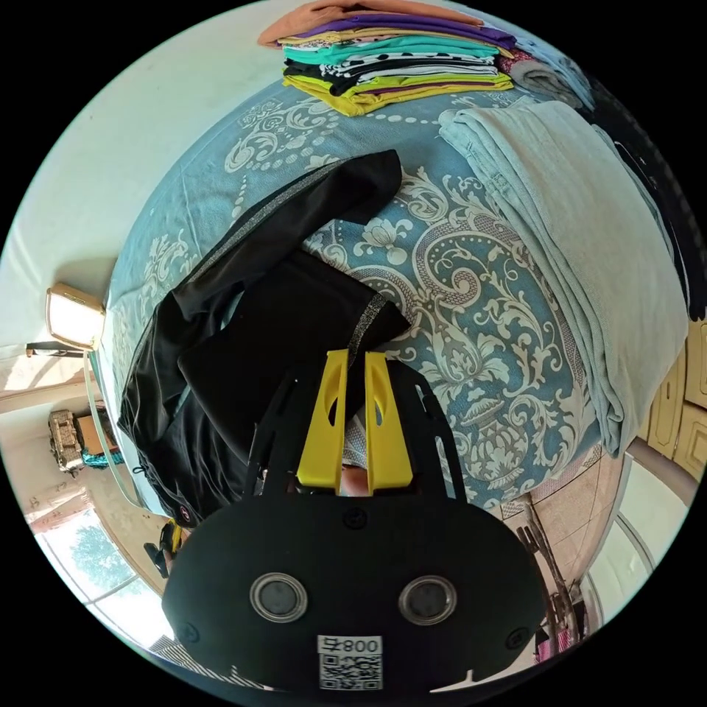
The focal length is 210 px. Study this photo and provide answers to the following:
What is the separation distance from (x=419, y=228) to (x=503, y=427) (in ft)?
0.739

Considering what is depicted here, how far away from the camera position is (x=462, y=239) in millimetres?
173

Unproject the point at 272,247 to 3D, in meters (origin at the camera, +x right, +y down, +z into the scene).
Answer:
(-0.097, -0.132, 0.205)

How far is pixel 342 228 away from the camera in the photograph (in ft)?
0.673

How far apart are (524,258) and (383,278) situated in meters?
0.157

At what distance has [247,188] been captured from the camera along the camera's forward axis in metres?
0.237

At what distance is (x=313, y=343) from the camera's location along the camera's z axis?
8.68 inches

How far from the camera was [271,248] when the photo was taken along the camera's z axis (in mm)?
206

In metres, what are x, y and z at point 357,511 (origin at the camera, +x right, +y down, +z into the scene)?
(0.000, 0.040, 0.047)

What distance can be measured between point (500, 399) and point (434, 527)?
7.33 inches

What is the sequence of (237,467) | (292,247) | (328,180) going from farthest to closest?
(237,467), (292,247), (328,180)

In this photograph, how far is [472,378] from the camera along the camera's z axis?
18.4cm

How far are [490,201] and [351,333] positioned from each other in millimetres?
220

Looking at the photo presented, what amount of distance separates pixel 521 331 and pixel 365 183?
8.66 inches

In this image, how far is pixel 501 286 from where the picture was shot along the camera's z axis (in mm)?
169

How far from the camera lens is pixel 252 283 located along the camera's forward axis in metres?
0.236

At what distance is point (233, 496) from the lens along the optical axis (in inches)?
11.12

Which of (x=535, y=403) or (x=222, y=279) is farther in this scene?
(x=222, y=279)

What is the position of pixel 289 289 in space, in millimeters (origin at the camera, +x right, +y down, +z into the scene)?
(-78, -85, 226)

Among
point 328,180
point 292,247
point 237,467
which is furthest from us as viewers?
point 237,467

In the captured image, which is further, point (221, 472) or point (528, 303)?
point (221, 472)

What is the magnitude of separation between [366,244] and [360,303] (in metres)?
0.065

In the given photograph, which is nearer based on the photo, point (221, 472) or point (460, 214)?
point (460, 214)
